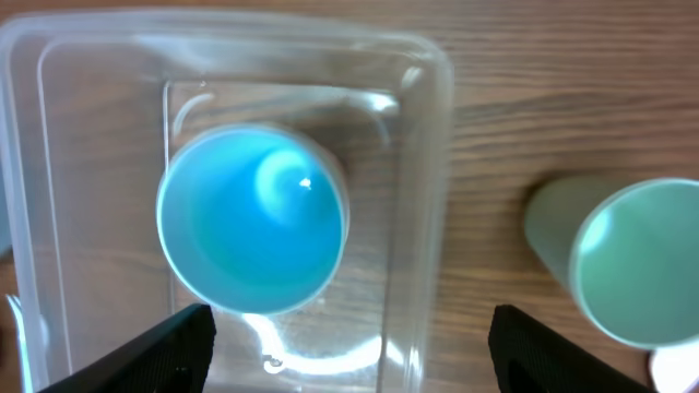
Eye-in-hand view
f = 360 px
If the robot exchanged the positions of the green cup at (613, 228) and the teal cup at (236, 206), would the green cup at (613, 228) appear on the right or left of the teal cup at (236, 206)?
Left.
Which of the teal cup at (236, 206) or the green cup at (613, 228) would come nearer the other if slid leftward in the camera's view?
The green cup.
